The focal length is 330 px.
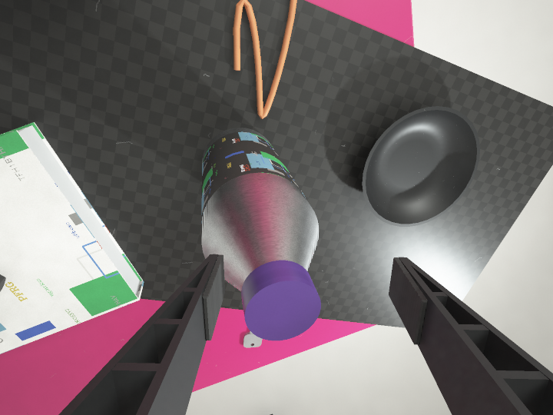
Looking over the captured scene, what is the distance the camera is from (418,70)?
0.275 metres

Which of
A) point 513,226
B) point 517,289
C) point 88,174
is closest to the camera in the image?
point 88,174

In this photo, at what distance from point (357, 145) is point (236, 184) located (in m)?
0.162

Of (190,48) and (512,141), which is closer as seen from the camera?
(190,48)

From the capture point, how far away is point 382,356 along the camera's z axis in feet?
5.197

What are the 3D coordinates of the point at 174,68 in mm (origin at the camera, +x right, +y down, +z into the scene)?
(-73, -99, 240)

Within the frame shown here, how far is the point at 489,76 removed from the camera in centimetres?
106.3

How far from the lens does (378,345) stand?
1542 mm

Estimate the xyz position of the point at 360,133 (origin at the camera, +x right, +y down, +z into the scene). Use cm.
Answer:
(7.3, -6.4, 29.0)

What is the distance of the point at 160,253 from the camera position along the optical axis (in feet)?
0.996

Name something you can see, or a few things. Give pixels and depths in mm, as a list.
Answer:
- bowl (421, 166): 312 mm
- bottle (259, 233): 146 mm
- key (251, 340): 371 mm

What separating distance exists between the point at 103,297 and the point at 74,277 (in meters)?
0.029

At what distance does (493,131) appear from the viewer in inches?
12.40

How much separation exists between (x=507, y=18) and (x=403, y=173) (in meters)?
1.031

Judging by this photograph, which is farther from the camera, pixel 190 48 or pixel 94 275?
pixel 94 275

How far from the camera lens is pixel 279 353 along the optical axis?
0.394 m

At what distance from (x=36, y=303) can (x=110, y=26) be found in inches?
8.71

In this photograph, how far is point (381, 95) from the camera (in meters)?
0.279
